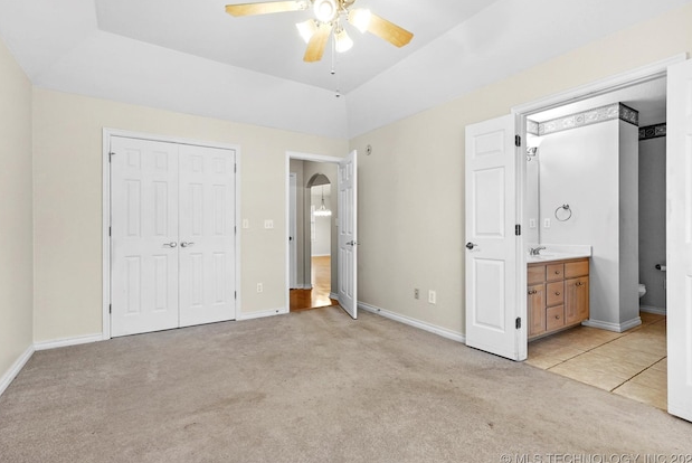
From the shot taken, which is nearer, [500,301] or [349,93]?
[500,301]

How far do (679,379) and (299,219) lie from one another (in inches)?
207

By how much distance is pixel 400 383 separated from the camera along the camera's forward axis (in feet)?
7.92

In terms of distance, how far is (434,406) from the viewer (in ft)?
6.84

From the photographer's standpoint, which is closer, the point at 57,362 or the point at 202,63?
the point at 57,362

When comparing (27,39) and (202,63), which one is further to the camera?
(202,63)

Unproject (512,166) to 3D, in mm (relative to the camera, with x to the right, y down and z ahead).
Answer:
(1406, -551, 2824)

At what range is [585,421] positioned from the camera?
1.92 metres

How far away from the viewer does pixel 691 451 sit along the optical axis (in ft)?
5.45

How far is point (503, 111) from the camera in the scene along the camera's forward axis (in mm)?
2947

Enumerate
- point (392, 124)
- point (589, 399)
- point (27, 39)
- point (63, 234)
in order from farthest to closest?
point (392, 124), point (63, 234), point (27, 39), point (589, 399)

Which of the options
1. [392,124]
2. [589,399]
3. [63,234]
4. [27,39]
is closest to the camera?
[589,399]

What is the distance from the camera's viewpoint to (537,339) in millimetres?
3460

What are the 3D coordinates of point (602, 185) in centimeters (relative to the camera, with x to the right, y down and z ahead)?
(298, -54, 390)

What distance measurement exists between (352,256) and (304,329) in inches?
40.7

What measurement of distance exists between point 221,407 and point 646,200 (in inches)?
227

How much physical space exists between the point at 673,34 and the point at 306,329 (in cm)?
374

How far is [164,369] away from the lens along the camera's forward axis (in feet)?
8.77

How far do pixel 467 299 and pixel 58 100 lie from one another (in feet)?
14.2

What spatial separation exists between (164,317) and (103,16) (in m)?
2.88

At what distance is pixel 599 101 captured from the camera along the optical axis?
3.77 metres

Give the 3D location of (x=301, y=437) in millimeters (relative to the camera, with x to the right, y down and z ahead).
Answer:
(-238, 1103, 1778)

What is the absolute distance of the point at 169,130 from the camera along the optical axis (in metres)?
3.74
